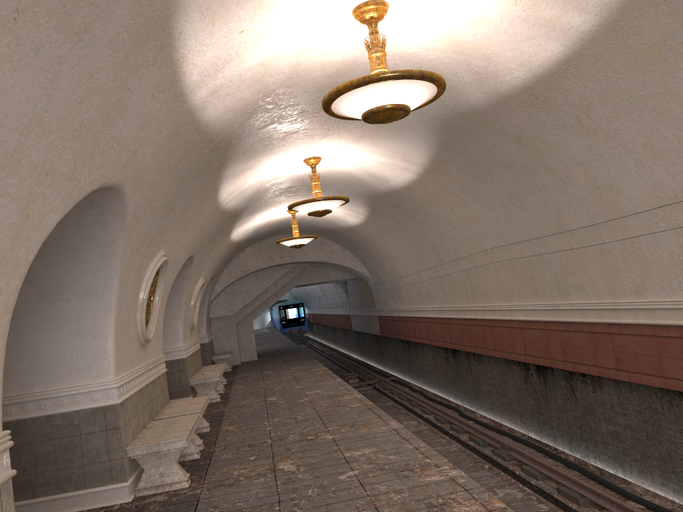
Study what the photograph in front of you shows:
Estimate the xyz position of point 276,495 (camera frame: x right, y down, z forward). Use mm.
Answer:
(-599, 2204, 5451)

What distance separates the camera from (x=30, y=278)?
5704 millimetres

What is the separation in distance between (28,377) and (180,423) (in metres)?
1.86

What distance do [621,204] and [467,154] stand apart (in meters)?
2.30

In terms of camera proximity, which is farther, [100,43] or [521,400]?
[521,400]

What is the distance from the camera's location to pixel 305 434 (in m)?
7.82

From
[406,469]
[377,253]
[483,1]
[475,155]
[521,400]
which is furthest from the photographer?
[377,253]

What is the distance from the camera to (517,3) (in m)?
4.67

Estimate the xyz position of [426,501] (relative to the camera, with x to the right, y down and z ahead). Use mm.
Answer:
(683, 1970, 4754)

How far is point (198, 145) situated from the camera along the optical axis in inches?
239

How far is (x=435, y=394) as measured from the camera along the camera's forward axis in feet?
48.2

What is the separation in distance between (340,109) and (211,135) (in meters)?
1.93

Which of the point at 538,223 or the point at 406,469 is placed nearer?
the point at 406,469

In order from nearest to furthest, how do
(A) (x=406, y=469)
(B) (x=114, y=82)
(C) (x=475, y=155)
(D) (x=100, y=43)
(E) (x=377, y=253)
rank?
(D) (x=100, y=43) < (B) (x=114, y=82) < (A) (x=406, y=469) < (C) (x=475, y=155) < (E) (x=377, y=253)

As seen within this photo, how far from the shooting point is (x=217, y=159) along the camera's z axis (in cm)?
707

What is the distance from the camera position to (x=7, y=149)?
286 centimetres

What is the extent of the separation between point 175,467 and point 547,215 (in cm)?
534

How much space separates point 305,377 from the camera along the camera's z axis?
1397 centimetres

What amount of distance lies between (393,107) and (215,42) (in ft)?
4.63

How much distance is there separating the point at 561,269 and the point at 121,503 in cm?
592

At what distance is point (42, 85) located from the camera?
2.90 metres

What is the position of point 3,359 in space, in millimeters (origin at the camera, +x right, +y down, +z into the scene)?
(-1919, 589, 3360)

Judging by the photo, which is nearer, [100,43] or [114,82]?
[100,43]
